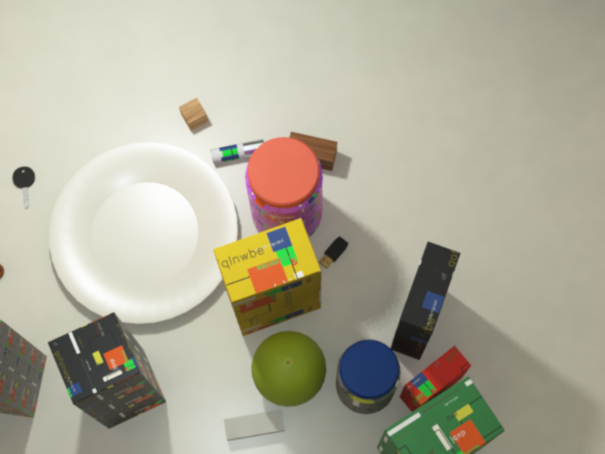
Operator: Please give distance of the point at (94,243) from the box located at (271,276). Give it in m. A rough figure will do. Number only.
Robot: 0.3
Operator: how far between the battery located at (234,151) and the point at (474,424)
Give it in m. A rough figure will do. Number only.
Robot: 0.5
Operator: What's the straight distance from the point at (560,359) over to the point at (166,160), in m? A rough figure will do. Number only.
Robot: 0.5
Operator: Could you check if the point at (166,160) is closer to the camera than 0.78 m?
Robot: nope
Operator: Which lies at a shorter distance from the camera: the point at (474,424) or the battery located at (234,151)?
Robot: point at (474,424)
